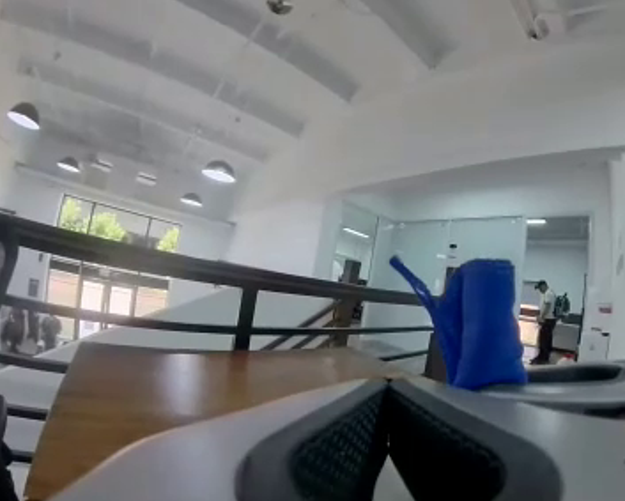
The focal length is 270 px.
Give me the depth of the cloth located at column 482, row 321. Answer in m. 0.121
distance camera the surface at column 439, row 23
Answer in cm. 198.2
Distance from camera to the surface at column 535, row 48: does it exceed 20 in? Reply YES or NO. YES
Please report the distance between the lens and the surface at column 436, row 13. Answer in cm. 188.2
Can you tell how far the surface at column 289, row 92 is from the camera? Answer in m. 3.782
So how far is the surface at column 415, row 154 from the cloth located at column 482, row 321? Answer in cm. 270.3
